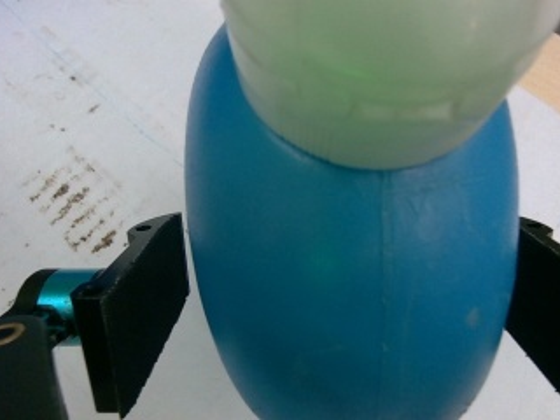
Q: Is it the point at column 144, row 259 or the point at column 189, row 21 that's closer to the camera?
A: point at column 144, row 259
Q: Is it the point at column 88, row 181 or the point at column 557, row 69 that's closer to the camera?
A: point at column 88, row 181
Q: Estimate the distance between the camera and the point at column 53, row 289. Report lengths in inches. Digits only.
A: 3
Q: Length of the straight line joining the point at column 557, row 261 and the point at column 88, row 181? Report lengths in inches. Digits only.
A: 9
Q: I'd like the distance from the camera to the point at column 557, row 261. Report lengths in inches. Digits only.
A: 3
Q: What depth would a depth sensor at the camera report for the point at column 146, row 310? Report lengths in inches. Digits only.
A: 3
